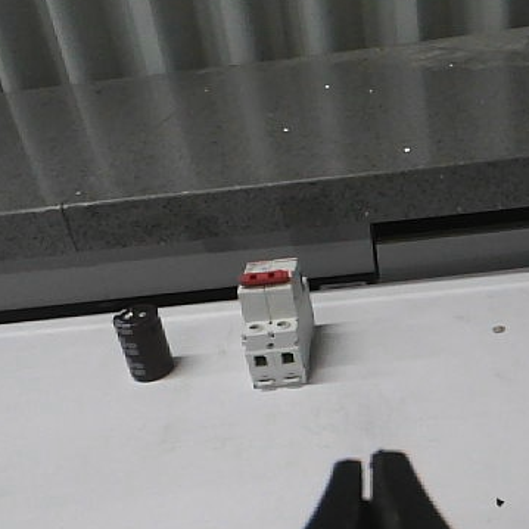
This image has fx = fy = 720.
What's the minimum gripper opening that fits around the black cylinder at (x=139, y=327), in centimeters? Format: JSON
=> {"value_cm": 2.8}
